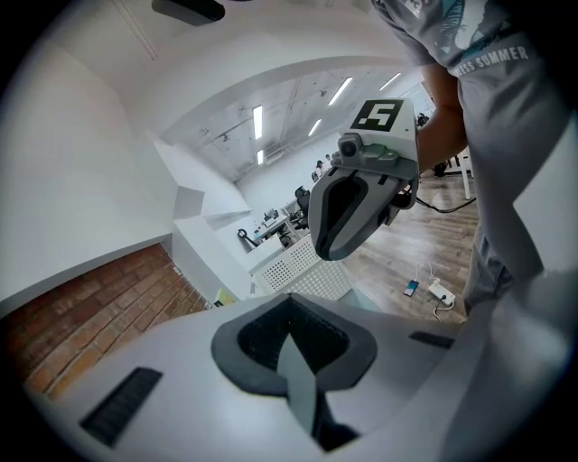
How do pixel column 318, row 191 and pixel column 409, row 233 compare, which is closer to the camera? Answer in a sentence.

Between pixel column 318, row 191 and pixel column 409, row 233, the one more in the foreground is pixel column 318, row 191.

At what distance from the camera does pixel column 406, row 257 appear? Use meters. A rough figure will do. Answer in a sentence.

Seen from the camera, pixel column 406, row 257 lies at a depth of 1.13 m.

Is the separation between pixel column 366, row 195 and the camera under 0.3 m? True or false?

True

